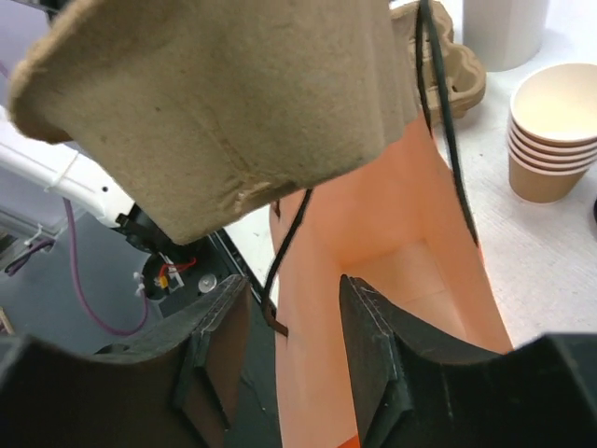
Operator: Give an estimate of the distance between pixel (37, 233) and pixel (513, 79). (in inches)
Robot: approx 34.2in
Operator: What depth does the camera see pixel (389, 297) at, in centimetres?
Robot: About 43.4cm.
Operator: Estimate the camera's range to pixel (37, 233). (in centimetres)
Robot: The camera is 71.4cm from pixel (37, 233).
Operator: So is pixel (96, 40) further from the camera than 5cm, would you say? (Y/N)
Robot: Y
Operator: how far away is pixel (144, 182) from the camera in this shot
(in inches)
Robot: I'd estimate 3.3in.
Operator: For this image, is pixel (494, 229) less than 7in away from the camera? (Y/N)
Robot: N
